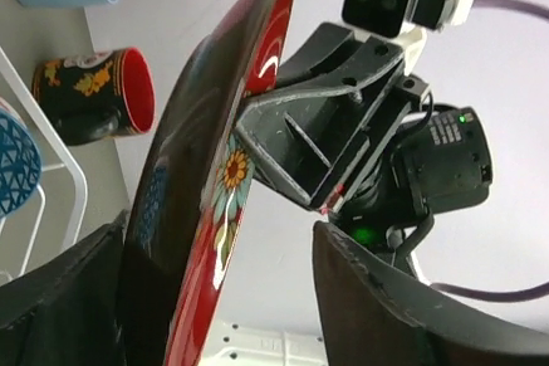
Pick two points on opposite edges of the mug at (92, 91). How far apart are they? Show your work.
Real size ≈ 9.6 cm
Endpoints: (87, 58), (100, 139)
Apparent size = √((100 − 87)² + (139 − 58)²) = 82 px
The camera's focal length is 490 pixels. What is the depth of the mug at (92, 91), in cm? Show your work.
Distance = focal length × real size / apparent size = 490 × 9.6 / 82 = 57.4 cm
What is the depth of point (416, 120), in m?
0.335
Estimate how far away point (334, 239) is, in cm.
12.5
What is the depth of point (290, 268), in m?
0.822
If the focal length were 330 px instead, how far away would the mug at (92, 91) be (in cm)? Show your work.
Distance = focal length × real size / apparent size = 330 × 9.6 / 82 = 38.6 cm
